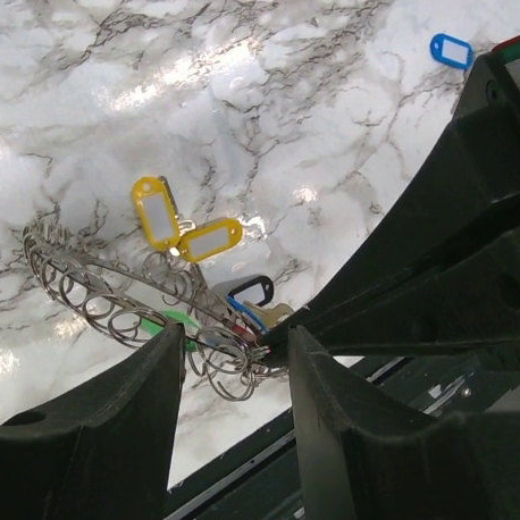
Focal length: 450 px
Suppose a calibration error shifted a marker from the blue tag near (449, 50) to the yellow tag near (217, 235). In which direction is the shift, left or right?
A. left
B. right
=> A
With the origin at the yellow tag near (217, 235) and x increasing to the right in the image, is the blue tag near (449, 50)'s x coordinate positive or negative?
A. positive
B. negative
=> A
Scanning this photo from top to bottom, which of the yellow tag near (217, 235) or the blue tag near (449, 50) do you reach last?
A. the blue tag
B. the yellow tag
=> B
